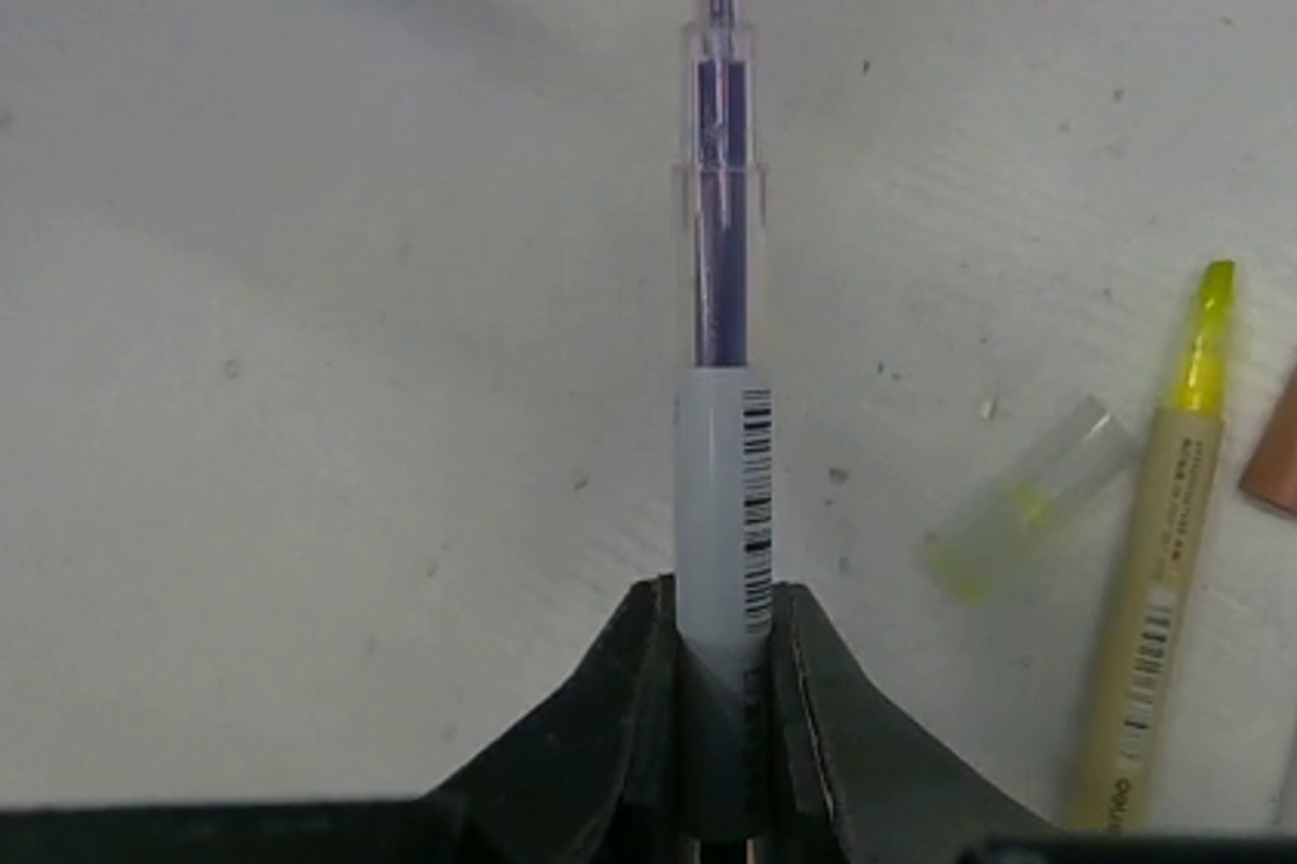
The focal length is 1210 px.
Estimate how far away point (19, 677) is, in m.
0.270
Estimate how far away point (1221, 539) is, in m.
0.193
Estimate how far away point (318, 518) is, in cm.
24.8
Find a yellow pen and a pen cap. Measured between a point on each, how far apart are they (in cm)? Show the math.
Yellow pen: at (1178, 471), depth ≈ 18.9 cm
Pen cap: at (1000, 530), depth ≈ 20.4 cm
Gap across the image ≈ 2.7 cm
Depth gap = 20.4 - 18.9 = 1.5 cm
Straight-line distance = √(gap across the image² + depth gap²) = √(2.7² + 1.5²) = 3.1 cm
